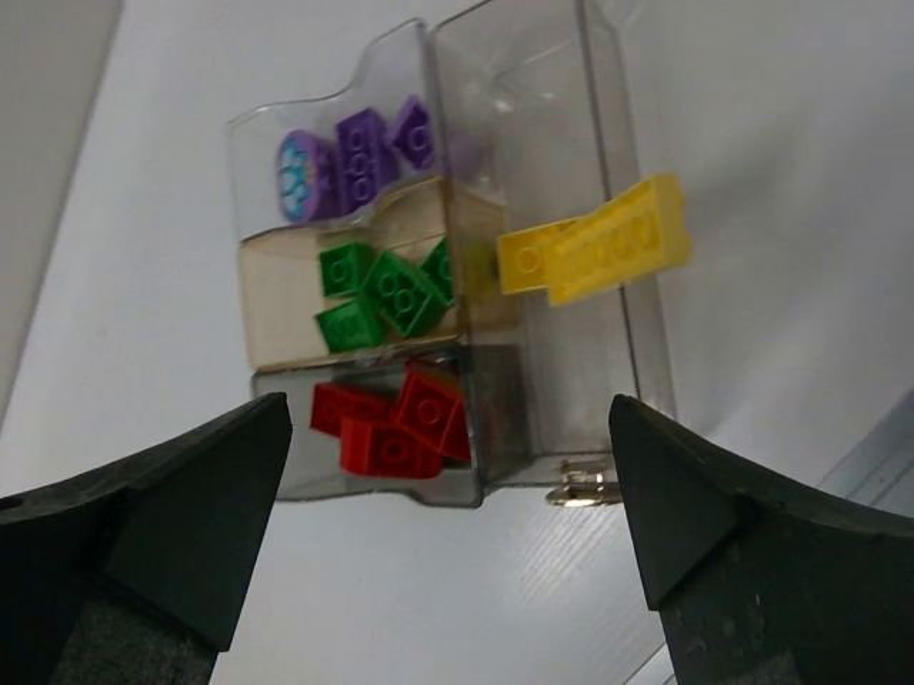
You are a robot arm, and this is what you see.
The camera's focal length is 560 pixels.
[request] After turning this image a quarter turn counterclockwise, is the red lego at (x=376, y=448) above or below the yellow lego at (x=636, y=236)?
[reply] below
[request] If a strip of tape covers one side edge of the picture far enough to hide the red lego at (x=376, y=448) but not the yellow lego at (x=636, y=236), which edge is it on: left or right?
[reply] left
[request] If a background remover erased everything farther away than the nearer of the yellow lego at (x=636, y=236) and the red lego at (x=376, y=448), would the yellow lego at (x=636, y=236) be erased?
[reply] no
